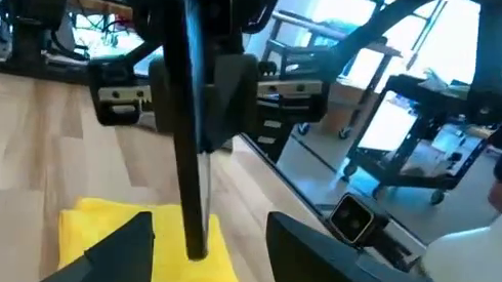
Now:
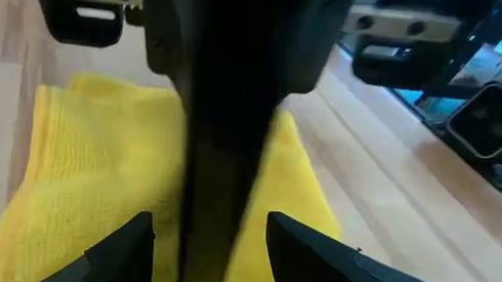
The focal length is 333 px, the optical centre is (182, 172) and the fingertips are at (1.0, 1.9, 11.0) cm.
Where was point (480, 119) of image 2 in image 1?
[346, 217]
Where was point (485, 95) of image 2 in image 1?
[345, 202]
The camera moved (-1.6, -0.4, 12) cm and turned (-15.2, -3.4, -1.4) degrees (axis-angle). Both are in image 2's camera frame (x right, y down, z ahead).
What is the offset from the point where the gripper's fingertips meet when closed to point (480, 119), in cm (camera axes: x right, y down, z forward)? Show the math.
In image 1: (346, 217)
Lens distortion: small
With the camera's turn undone = (346, 217) rotated by (15.2, 3.4, 1.4) degrees = (371, 133)
Shift in x = 371 - 480 = -109 px
Pixels from centre = 371 - 182 = 189 px
Depth = (focal length · move right - pixels from centre · move ahead) / shift = (333 · (-1.6) - 189 · 12) / (-109) = (-532.8 - 2268) / (-109) = -2800.8 / (-109) = 25.7 cm
Right of the camera ≈ 23.3 cm
Down from the camera ≈ -4.1 cm
Offset = (right, down, depth) - fingertips = (23.3, -4.1, 25.7) - (1.0, 1.9, 11.0) = (22.3, -6.0, 14.7) cm
Is that point where the fingertips would close? no
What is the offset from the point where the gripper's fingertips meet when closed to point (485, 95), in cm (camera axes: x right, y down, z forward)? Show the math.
In image 1: (345, 202)
Lens distortion: small
With the camera's turn undone = (345, 202) rotated by (15.2, 3.4, 1.4) degrees = (372, 117)
Shift in x = 372 - 485 = -113 px
Pixels from centre = 372 - 182 = 190 px
Depth = (focal length · move right - pixels from centre · move ahead) / shift = (333 · (-1.6) - 190 · 12) / (-113) = (-532.8 - 2280) / (-113) = -2812.8 / (-113) = 24.9 cm
Right of the camera ≈ 22.9 cm
Down from the camera ≈ -5.8 cm
Offset = (right, down, depth) - fingertips = (22.9, -5.8, 24.9) - (1.0, 1.9, 11.0) = (21.9, -7.7, 13.9) cm
Is that point where the fingertips would close? no
